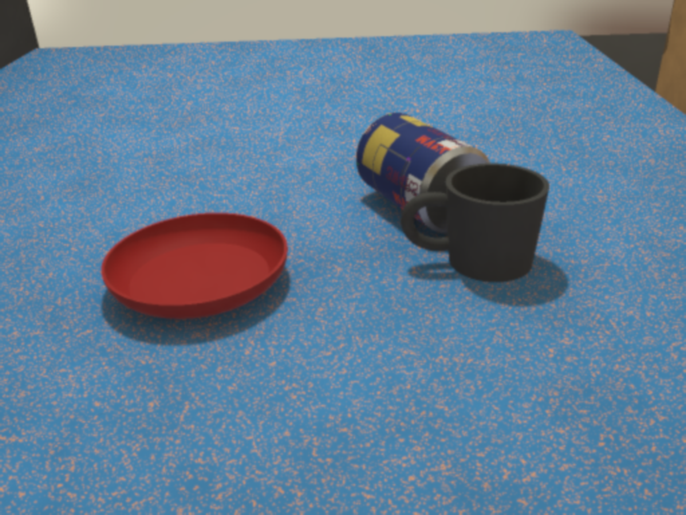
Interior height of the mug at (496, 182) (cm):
6
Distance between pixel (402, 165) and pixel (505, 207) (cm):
12
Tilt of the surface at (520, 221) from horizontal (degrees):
86
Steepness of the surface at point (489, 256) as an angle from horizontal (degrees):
85
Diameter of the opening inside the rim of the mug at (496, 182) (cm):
7
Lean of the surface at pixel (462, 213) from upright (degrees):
4
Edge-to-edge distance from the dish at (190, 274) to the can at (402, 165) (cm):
10
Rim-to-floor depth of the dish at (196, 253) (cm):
2
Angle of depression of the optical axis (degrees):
30
